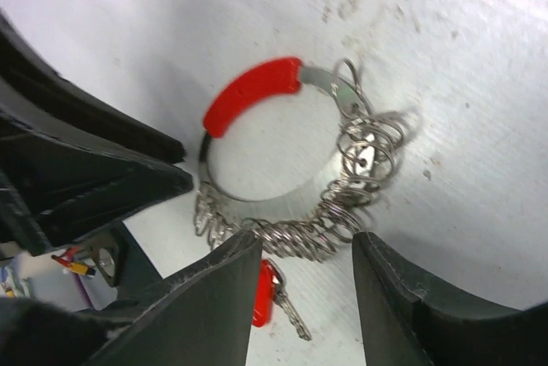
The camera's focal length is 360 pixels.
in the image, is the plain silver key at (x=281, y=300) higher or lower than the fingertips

Lower.

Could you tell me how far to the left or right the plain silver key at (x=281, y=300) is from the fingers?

Left: 0.6 inches.

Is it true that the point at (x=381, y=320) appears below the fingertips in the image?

Yes.

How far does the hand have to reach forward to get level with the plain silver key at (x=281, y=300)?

Around 0.3 inches.

